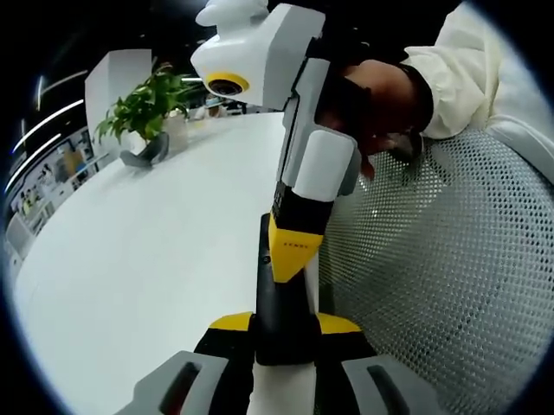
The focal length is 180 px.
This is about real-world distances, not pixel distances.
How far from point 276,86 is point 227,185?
0.221m

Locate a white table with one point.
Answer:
(147, 259)

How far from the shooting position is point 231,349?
64mm

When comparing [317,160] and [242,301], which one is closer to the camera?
[317,160]

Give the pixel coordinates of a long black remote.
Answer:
(281, 316)

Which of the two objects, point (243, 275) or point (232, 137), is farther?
point (232, 137)

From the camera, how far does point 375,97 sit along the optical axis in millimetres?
71

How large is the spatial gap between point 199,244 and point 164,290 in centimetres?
6.6

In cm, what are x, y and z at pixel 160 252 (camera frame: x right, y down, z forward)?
(-14.6, 3.6, 17.4)

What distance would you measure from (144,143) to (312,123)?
661 millimetres

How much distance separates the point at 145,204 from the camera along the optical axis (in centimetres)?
25.6

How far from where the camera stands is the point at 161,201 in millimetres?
259

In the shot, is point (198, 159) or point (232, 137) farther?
point (232, 137)

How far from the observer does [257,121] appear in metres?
0.846

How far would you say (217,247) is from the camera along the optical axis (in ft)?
0.594

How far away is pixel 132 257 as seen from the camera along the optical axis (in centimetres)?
16.4

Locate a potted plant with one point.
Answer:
(143, 112)

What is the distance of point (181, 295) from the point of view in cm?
13.5

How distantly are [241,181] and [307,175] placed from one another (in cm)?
24.4

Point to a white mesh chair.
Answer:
(450, 277)

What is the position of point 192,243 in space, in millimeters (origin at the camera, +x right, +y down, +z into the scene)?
(-105, 25, 186)
